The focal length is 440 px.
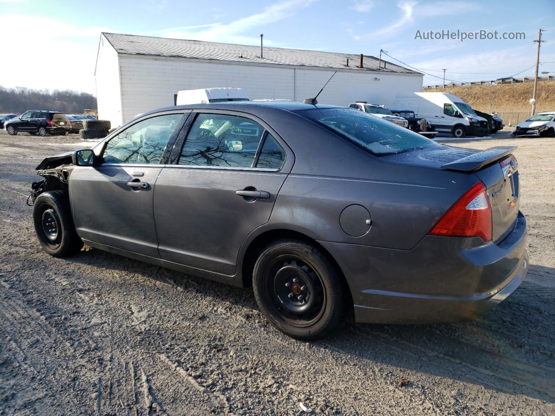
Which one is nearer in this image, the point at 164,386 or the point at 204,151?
the point at 164,386

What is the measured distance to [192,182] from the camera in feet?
11.4

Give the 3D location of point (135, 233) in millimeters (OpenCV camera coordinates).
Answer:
(-1269, 227, 3945)

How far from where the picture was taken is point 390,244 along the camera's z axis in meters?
2.62

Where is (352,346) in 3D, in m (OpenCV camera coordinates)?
(0.52, 0.96, 3.06)

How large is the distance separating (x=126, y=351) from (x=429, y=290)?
202 centimetres

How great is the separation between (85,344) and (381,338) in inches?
82.4

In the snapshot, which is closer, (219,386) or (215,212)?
(219,386)

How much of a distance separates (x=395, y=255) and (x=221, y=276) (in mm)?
1441

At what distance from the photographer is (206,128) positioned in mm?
3625

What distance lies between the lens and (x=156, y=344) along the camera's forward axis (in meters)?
3.10

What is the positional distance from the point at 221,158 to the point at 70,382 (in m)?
1.83

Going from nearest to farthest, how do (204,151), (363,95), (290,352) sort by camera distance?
(290,352) < (204,151) < (363,95)

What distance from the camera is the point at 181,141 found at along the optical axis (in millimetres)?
3725

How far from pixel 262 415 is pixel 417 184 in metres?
1.56

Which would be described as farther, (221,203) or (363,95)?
(363,95)

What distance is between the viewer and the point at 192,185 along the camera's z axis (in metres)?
3.47

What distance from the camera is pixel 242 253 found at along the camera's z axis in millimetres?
3252

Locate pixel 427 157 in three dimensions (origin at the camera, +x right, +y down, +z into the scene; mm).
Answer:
(997, -333, 2939)

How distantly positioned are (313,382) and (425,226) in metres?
1.14

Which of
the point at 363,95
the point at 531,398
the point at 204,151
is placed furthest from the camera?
the point at 363,95

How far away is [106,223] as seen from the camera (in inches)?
165

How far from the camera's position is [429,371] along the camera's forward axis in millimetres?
2748
